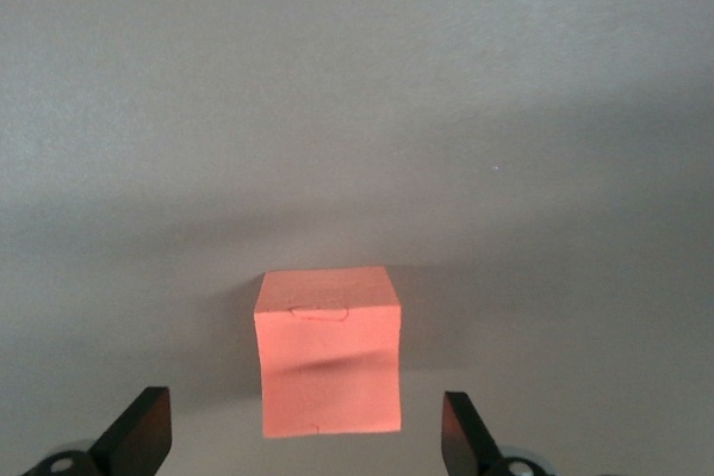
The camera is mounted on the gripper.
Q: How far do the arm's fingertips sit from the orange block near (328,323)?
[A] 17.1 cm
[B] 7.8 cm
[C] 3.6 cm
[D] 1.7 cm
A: [C] 3.6 cm
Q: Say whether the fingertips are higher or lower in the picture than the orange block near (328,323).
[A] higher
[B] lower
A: [B] lower
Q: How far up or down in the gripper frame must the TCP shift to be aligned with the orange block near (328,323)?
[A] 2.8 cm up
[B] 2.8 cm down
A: [A] 2.8 cm up
